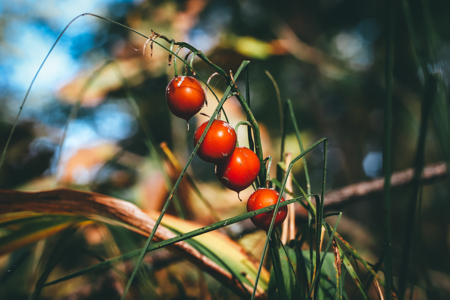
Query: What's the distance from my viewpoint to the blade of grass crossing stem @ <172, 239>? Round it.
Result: 2 in from the camera.
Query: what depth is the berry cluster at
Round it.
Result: That's 2 in.
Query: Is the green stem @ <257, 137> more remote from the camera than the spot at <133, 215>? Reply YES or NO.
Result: NO
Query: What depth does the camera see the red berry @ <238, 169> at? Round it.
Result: It's 2 in away.
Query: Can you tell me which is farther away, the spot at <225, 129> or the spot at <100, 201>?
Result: It would be the spot at <100, 201>.
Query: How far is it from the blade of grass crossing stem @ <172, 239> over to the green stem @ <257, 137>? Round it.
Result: Around 1 in.
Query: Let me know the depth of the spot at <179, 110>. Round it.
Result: I'd say 2 in.
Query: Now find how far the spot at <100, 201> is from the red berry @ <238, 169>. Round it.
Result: It's about 2 in.
